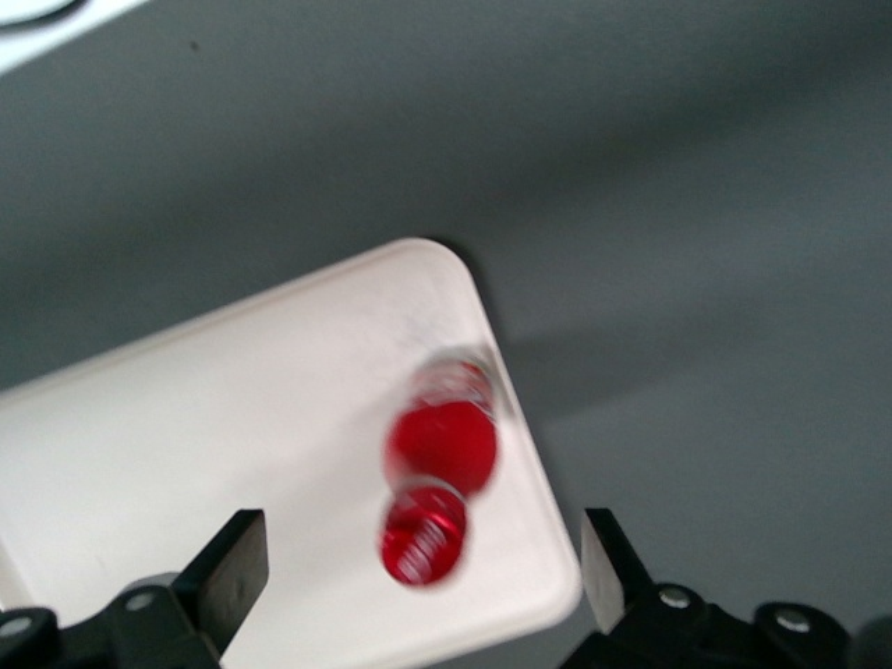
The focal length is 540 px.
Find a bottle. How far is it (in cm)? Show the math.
Pixel: (441, 438)
Edge pixels: (385, 469), (490, 474)
Size in pixels = √((490 − 385)² + (474 − 469)²) = 105 px
Real size ≈ 4.4 cm
Depth = focal length × real size / size in pixels = 540 × 4.4 / 105 = 22.6 cm
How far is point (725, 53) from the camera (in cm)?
30.4
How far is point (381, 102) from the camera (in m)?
0.313
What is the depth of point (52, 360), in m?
0.342
